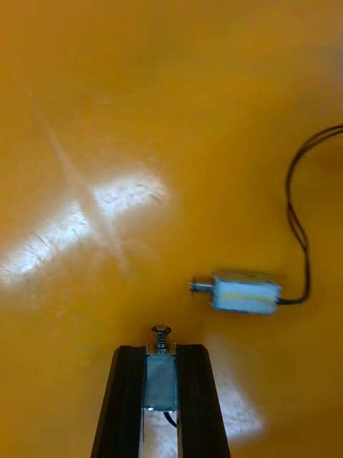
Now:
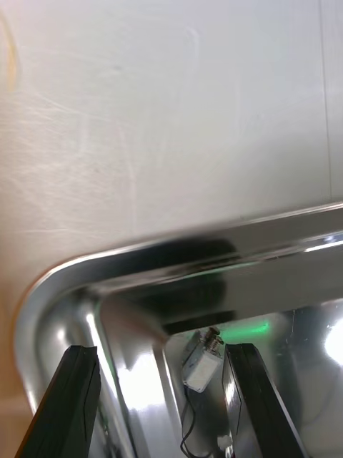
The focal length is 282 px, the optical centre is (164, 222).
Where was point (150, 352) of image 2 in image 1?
out of view
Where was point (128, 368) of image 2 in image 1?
out of view
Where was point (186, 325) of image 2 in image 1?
out of view
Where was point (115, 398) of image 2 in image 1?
out of view
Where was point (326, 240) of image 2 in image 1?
out of view
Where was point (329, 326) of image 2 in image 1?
out of view
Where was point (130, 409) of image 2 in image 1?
out of view
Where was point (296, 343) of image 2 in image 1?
out of view
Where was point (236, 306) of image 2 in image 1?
out of view
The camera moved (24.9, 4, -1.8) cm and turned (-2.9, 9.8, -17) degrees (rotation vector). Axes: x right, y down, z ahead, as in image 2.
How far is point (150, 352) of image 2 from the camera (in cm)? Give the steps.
Same point in image 1: out of view, so can't triangulate
Depth ≈ 14.8 cm
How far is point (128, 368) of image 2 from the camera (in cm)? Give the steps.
Same point in image 1: out of view, so can't triangulate
Depth ≈ 14.9 cm
